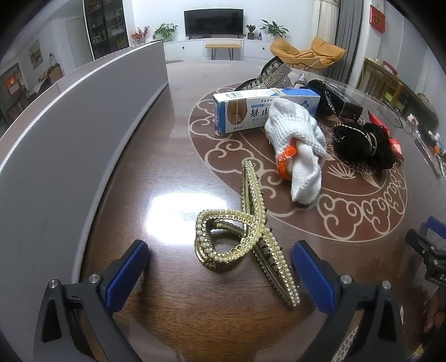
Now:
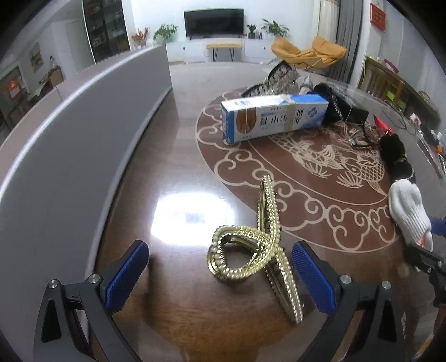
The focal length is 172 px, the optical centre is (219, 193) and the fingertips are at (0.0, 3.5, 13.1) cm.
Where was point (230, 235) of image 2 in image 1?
[215, 219]
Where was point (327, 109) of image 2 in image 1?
[319, 102]
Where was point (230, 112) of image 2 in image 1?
[221, 102]
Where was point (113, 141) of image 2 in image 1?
[109, 131]
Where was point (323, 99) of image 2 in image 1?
[315, 93]
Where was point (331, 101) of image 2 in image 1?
[324, 96]
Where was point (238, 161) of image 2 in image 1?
[229, 150]
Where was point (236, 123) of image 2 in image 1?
[227, 114]
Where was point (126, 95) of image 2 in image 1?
[123, 87]
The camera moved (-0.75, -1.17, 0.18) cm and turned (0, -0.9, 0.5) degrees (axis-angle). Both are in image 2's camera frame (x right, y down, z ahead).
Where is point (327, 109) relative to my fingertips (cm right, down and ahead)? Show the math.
In image 1: (319, 102)
Lens distortion: too large to triangulate
Depth by eye ≈ 19.8 cm
Right of the camera ≈ 16.4 cm
Down from the camera ≈ -12.8 cm
Offset = (right, down, depth) - fingertips = (16.4, -12.8, 19.8) - (0.0, 3.5, 13.1) = (16.4, -16.3, 6.7) cm
Between the fingers? no
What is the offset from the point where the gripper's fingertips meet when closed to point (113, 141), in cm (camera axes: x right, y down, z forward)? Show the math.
In image 1: (109, 131)
Lens distortion: too large to triangulate
Depth by eye ≈ 14.2 cm
Right of the camera ≈ -10.5 cm
Down from the camera ≈ -5.2 cm
Offset = (right, down, depth) - fingertips = (-10.5, -5.2, 14.2) - (0.0, 3.5, 13.1) = (-10.5, -8.7, 1.1) cm
Between the fingers? no
